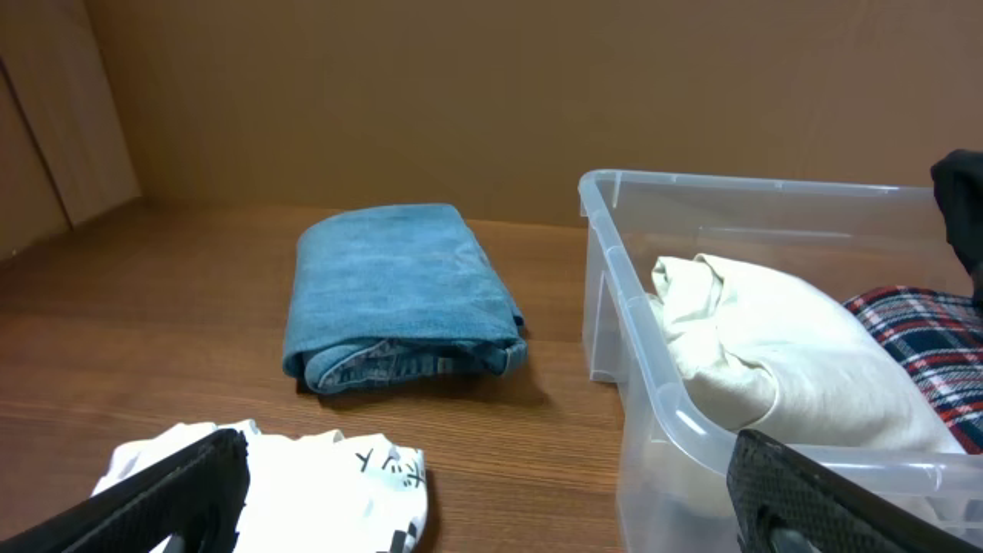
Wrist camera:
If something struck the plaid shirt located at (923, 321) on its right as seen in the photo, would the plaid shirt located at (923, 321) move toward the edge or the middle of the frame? The middle.
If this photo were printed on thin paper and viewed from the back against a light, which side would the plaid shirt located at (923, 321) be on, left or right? Left.
